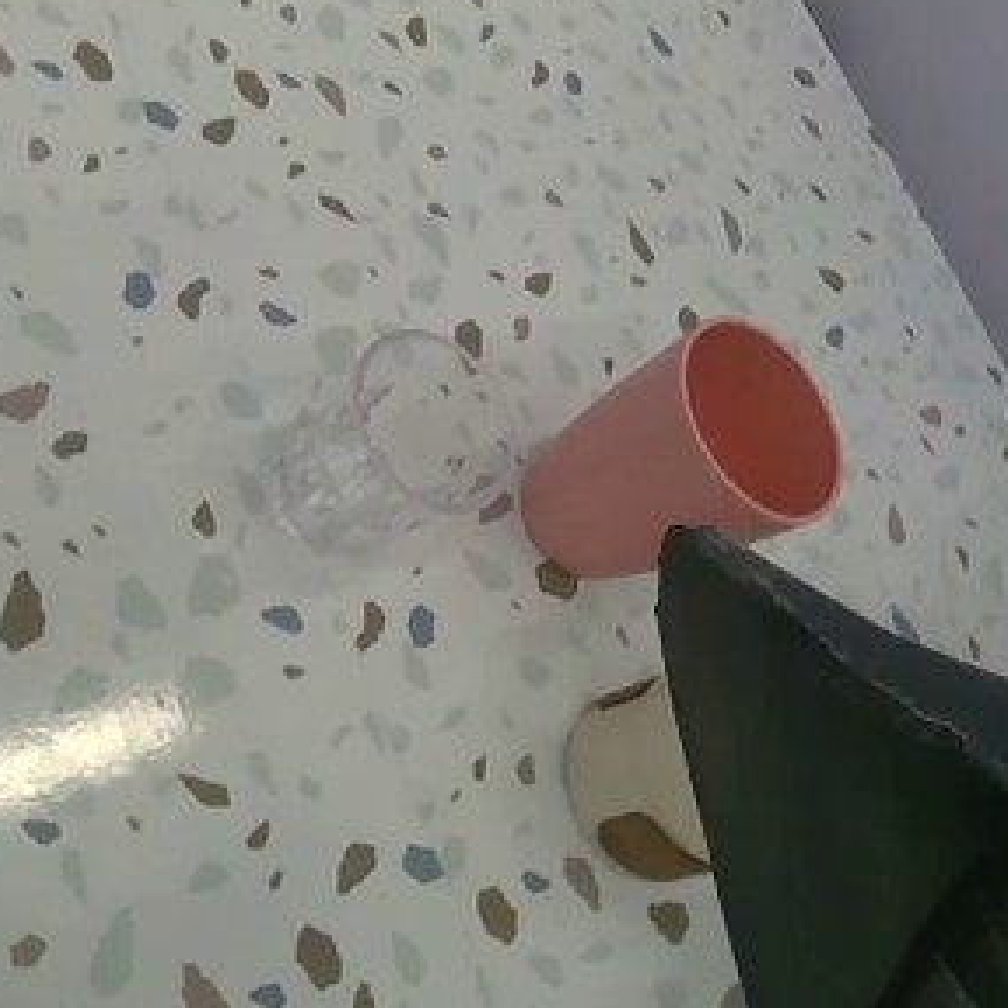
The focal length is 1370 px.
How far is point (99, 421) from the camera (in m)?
0.458
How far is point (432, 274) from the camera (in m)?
0.572
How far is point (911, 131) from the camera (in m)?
0.875
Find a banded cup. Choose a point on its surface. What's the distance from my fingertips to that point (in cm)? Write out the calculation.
Where the fingertips would meet: at (258, 552), depth ≈ 14.8 cm
Banded cup: at (635, 775), depth ≈ 46.2 cm
Ahead = object depth - fingertip depth = 46.2 - 14.8 = 31.4 cm
Right of the fingertips ≈ 11.1 cm
Down from the fingertips ≈ 12.8 cm
Straight-line distance = √(ahead² + right² + down²) = √(31.4² + 11.1² + 12.8²) = 35.7 cm
